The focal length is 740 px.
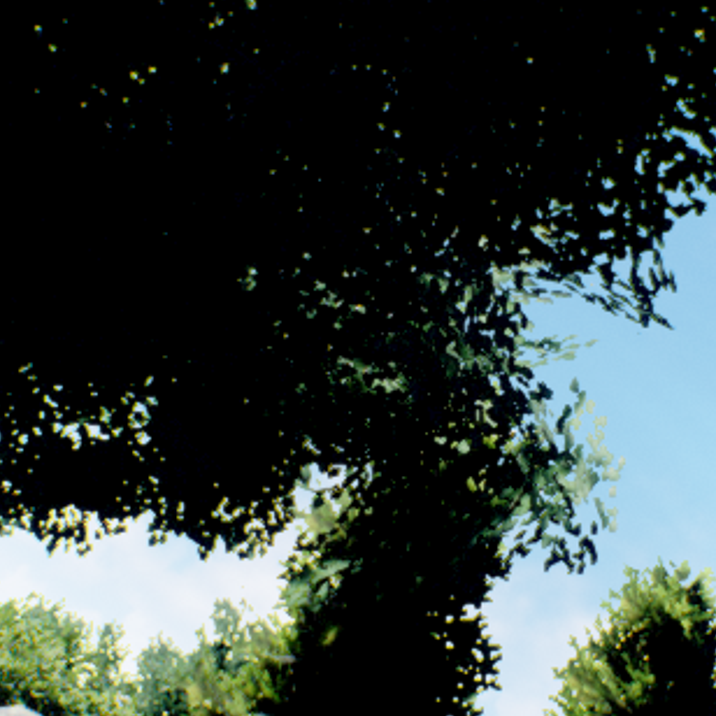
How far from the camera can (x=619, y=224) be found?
10.3 meters

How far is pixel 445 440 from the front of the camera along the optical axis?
2043 cm

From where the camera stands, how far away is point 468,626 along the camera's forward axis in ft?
62.3

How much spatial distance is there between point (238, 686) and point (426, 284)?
37.5ft

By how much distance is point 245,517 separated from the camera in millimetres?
17805

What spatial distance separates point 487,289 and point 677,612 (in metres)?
23.9

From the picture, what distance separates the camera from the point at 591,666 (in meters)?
28.4

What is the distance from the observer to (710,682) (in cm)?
2822

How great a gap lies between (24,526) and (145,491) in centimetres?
290

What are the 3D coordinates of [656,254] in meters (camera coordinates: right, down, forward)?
(5.24, -1.80, 12.49)

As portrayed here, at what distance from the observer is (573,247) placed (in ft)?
33.1

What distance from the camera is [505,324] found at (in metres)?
12.0

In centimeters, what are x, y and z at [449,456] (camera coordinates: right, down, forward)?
(236, 249, 1836)

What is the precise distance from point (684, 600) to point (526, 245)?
1010 inches

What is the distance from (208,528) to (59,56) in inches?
409

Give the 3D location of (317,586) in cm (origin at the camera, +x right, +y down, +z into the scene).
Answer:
(-102, 630, 2040)

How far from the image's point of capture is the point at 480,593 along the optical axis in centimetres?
2038
